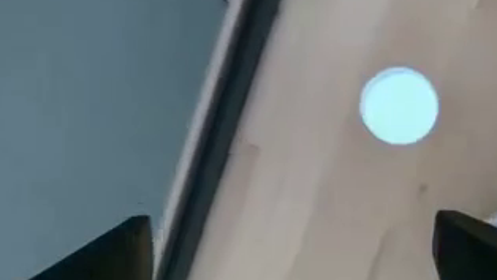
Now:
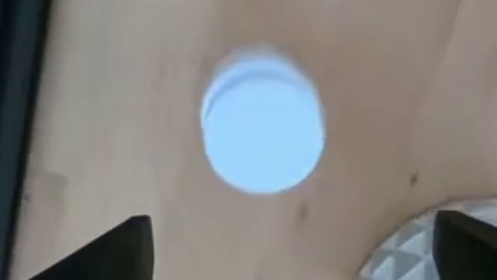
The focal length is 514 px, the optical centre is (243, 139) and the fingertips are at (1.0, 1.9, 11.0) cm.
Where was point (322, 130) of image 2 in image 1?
[440, 128]
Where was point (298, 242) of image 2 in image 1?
[418, 212]
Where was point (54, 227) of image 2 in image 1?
[246, 183]
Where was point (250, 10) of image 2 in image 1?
[397, 42]
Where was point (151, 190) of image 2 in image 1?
[315, 163]
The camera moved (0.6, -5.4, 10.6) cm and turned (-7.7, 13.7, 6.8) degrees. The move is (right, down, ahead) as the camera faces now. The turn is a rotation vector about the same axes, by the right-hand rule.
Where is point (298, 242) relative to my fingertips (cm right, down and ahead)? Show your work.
In image 1: (418, 212)
Lens distortion: small
With the camera's turn undone = (418, 212) rotated by (7.7, -13.7, -6.8) degrees = (291, 127)
Shift in y = 127 − 242 = -115 px
Pixels from centre = 127 − 139 = -12 px
Depth = (focal length × move down − pixels from centre × move ahead) ÷ shift = (514 × (-5.4) − (-12) × 10.6) ÷ (-115) = (-2775.6 − (-127.2)) ÷ (-115) = -2648.4 ÷ (-115) = 23.0 cm
Right of the camera = (x − centre x) × depth ÷ focal length = (298 − 243) × 23.0 ÷ 514 = 2.5 cm
Down from the camera = (y − centre y) × depth ÷ focal length = (242 − 139) × 23.0 ÷ 514 = 4.6 cm
Offset = (right, down, depth) − fingertips = (2.5, 4.6, 23.0) − (1.0, 1.9, 11.0) = (1.5, 2.7, 12.0) cm
Between the fingers? no
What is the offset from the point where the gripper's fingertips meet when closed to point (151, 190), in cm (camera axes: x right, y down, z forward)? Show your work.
In image 1: (315, 163)
Lens distortion: small
With the camera's turn undone = (315, 163) rotated by (7.7, -13.7, -6.8) degrees = (190, 92)
Shift in y = 92 − 190 = -98 px
Pixels from centre = 92 − 139 = -47 px
Depth = (focal length × move down − pixels from centre × move ahead) ÷ shift = (514 × (-5.4) − (-47) × 10.6) ÷ (-98) = (-2775.6 − (-498.2)) ÷ (-98) = -2277.4 ÷ (-98) = 23.2 cm
Right of the camera = (x − centre x) × depth ÷ focal length = (151 − 243) × 23.2 ÷ 514 = -4.2 cm
Down from the camera = (y − centre y) × depth ÷ focal length = (190 − 139) × 23.2 ÷ 514 = 2.3 cm
Offset = (right, down, depth) − fingertips = (-4.2, 2.3, 23.2) − (1.0, 1.9, 11.0) = (-5.2, 0.4, 12.2) cm
Between the fingers? no
